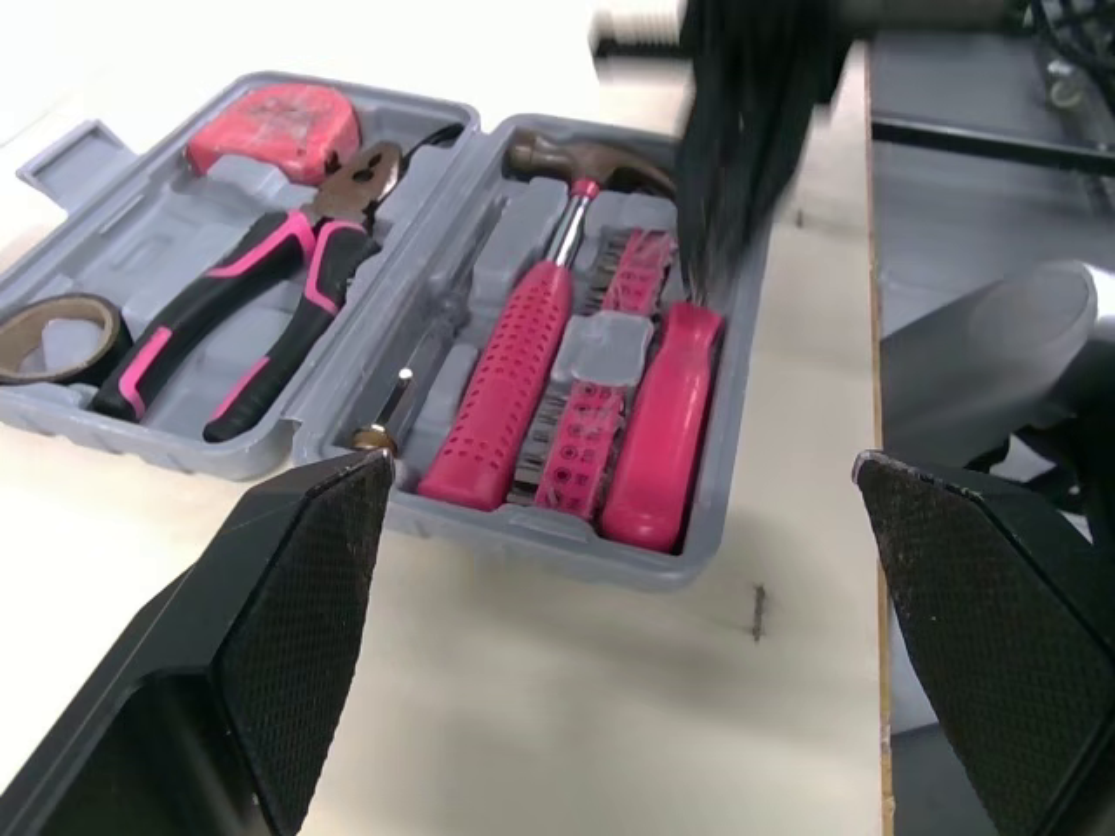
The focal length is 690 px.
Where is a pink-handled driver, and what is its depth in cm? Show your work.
Pixel: (671, 418)
Opposite edges: (631, 415), (703, 437)
Span in pixels = sqrt((703 - 631)**2 + (437 - 415)**2) = 75 px
Actual span ~ 2.2 cm
Depth = focal length * actual span / span in pixels = 690 * 2.2 / 75 = 20.2 cm
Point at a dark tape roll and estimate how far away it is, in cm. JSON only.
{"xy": [44, 337], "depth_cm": 22.2}
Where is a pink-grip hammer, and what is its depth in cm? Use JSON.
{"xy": [521, 350], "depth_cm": 21.7}
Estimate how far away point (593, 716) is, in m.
0.16
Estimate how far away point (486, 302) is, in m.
0.24
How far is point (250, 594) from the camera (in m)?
0.06
